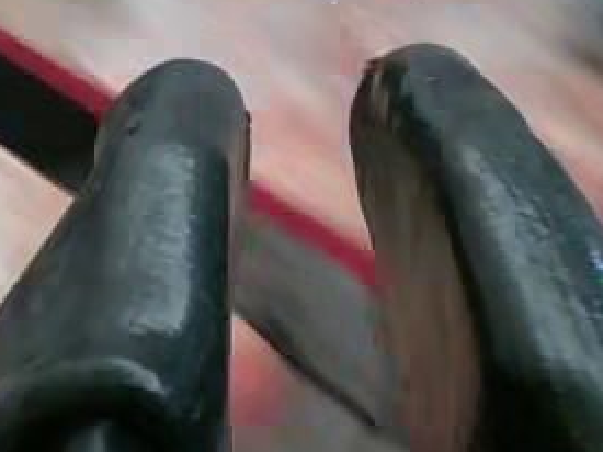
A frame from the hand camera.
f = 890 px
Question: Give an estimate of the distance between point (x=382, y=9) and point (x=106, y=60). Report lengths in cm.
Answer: 45.2

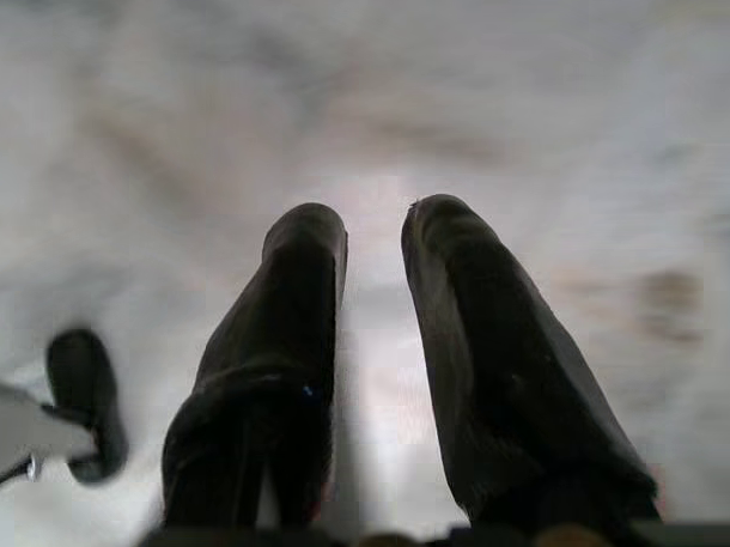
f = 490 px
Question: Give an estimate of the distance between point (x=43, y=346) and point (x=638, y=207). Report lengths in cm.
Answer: 85.3

